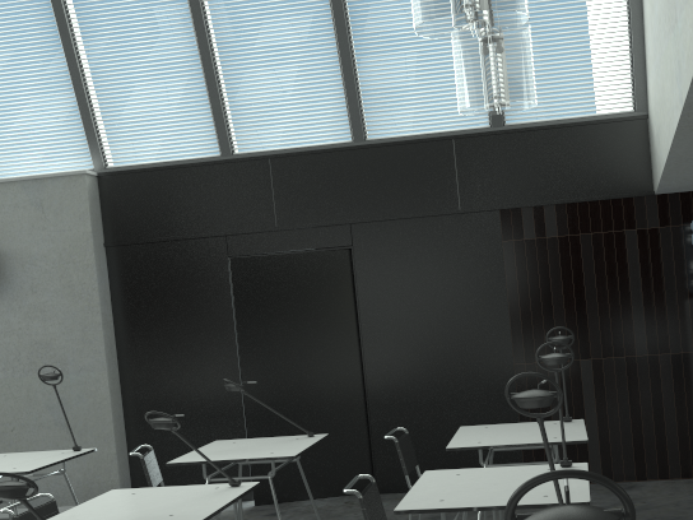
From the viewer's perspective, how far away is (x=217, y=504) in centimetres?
446

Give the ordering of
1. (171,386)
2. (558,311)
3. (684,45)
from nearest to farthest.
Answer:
(684,45), (558,311), (171,386)

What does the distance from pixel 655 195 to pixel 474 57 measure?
10.3 ft

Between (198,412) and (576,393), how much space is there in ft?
9.13

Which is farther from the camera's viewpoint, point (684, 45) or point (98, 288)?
point (98, 288)

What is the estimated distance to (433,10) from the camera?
3504mm

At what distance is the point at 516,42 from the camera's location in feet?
16.8

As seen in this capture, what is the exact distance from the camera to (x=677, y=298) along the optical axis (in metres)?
7.77

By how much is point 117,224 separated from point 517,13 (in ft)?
17.5

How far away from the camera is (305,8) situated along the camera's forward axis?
8.02 meters

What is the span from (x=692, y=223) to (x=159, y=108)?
3.84 meters

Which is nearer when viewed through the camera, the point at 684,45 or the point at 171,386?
the point at 684,45

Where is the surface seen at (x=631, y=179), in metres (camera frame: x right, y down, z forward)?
(1.97, -0.56, 7.86)

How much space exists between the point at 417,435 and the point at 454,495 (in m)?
3.90

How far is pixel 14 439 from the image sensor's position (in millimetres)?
8435

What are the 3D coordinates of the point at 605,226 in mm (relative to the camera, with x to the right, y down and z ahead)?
(1801, -231, 7871)

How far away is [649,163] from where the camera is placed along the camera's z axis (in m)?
7.83

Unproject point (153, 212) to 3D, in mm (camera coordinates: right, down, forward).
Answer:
(-1435, -351, 8466)

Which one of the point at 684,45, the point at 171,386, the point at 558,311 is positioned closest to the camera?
the point at 684,45

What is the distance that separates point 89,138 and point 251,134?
1.23 metres

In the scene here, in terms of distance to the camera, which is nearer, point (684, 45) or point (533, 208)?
point (684, 45)

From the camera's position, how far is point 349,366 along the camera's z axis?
8.23m

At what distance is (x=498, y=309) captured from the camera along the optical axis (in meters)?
8.01
